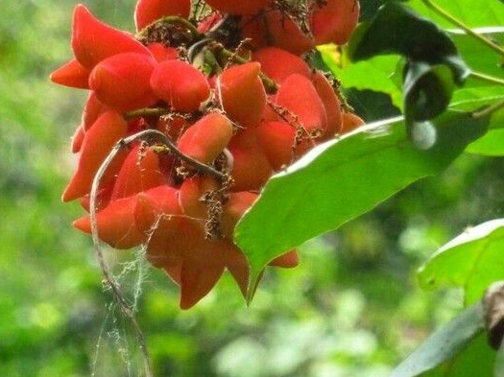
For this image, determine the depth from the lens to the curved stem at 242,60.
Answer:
53.1 centimetres
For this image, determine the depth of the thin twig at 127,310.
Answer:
49.4 centimetres
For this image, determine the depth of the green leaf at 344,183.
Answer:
50.1 centimetres
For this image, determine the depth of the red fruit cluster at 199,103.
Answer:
50.8 centimetres
